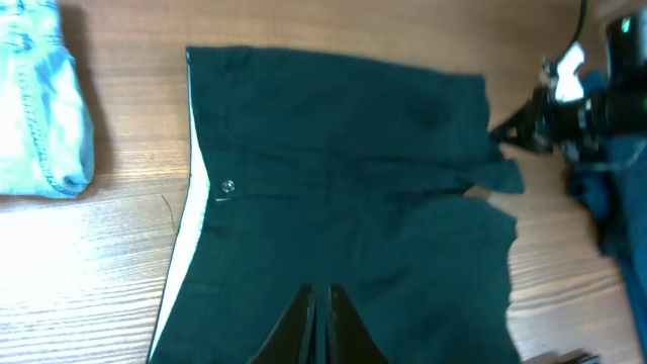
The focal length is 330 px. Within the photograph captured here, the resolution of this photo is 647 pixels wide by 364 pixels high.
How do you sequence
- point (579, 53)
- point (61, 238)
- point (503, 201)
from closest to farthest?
point (61, 238) → point (579, 53) → point (503, 201)

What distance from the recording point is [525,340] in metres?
0.509

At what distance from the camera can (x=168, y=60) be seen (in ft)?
1.463

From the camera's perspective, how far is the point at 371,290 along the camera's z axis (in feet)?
1.473

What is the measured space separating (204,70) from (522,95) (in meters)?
0.604

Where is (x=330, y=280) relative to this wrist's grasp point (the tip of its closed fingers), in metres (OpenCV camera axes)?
(0.009, 0.096, 0.340)

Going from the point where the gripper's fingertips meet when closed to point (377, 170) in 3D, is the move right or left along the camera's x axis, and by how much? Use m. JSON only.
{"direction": "right", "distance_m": 0.083}

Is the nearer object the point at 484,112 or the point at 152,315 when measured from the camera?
the point at 152,315

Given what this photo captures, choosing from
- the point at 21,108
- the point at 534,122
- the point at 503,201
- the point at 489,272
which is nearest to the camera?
the point at 21,108

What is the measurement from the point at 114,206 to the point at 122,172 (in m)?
0.042

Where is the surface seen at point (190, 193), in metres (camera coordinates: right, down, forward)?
(-0.167, 0.014, 0.410)

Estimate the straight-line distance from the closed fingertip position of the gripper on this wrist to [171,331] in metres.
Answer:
0.345

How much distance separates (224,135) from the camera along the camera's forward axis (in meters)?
0.440

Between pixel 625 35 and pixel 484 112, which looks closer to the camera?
pixel 625 35

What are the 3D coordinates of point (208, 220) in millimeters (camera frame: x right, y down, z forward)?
(-143, 47, 407)

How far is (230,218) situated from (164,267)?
0.093 m

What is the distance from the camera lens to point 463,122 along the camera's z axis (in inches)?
23.11

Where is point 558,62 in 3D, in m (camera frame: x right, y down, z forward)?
(0.314, -0.162, 0.435)

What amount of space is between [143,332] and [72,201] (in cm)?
16.7

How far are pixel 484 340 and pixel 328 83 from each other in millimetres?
456

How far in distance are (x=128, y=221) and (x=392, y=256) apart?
13.58 inches

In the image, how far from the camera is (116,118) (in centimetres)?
40.6

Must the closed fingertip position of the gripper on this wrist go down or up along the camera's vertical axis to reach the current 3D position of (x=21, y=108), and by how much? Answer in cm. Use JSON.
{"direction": "up", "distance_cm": 10.9}

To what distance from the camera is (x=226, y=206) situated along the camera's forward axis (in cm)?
41.8

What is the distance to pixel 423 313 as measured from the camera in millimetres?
463

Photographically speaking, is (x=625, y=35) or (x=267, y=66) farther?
(x=267, y=66)

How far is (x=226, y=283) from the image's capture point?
0.394 metres
